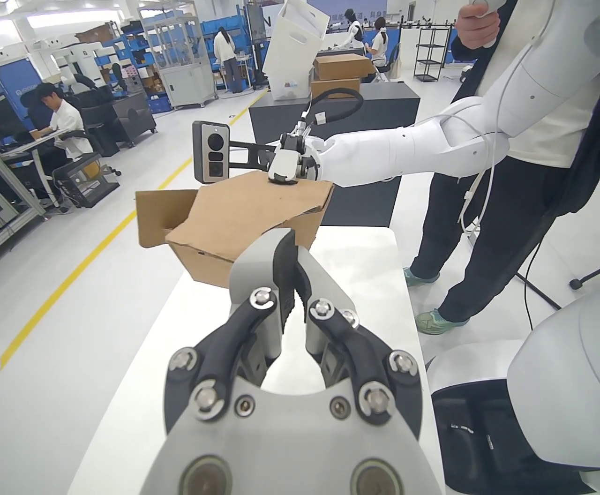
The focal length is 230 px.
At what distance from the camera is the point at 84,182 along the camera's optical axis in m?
2.27

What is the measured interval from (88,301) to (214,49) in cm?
609.1

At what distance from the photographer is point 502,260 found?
71.4cm

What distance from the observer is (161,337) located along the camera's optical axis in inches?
19.71

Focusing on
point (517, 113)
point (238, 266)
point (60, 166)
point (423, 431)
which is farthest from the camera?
point (60, 166)

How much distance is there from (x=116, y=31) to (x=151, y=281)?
6802 mm

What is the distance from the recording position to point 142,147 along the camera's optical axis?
3.54m

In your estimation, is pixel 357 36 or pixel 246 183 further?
pixel 357 36

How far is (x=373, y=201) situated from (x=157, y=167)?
2.90 metres

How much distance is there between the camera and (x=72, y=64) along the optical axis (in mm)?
2799

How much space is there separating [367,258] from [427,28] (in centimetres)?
715.3

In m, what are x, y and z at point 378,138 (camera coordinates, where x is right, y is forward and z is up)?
(0.136, 0.350, 0.176)

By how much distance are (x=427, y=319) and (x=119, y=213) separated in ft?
8.94

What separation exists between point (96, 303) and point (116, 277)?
212 mm

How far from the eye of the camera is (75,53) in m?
2.79

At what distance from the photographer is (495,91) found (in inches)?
11.99

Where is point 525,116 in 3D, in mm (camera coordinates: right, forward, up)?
(340, 293, 196)

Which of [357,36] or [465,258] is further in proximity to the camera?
[357,36]

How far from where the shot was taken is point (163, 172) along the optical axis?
2742mm

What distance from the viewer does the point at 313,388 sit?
0.41 meters

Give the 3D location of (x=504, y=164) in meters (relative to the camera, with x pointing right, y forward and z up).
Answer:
(0.571, 0.566, 0.231)

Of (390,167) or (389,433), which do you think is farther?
(390,167)

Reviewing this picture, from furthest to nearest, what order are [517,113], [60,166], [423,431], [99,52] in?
[99,52] → [60,166] → [423,431] → [517,113]
